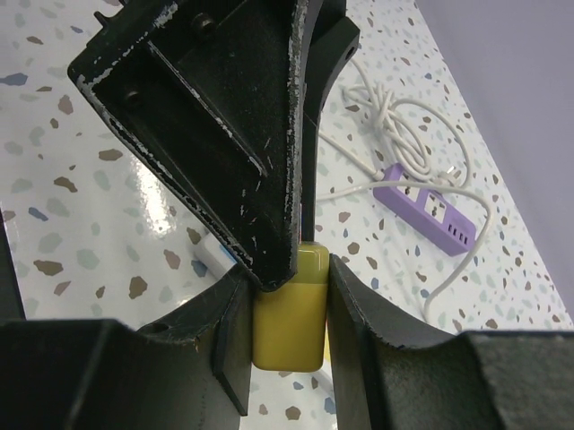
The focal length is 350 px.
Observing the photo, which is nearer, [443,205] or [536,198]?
[443,205]

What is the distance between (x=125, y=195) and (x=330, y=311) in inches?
11.01

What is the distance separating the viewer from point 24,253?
27.6 centimetres

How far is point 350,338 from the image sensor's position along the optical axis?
73 mm

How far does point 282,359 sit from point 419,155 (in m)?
0.436

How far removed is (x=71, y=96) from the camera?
331mm

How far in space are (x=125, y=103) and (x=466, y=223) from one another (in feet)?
1.603

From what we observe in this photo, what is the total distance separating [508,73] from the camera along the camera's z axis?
614mm

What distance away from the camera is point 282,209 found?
4.24 inches

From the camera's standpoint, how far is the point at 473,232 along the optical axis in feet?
1.618

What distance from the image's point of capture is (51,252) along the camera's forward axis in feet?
0.935

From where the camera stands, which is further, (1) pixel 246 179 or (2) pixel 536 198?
(2) pixel 536 198

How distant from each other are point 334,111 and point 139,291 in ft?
1.111

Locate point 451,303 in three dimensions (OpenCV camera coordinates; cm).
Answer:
(21.2, 11.2, 47.3)

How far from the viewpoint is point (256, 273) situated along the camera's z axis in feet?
0.361

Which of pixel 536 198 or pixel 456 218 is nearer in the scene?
pixel 456 218

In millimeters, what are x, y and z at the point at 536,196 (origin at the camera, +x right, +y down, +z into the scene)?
(431, -42, 620)
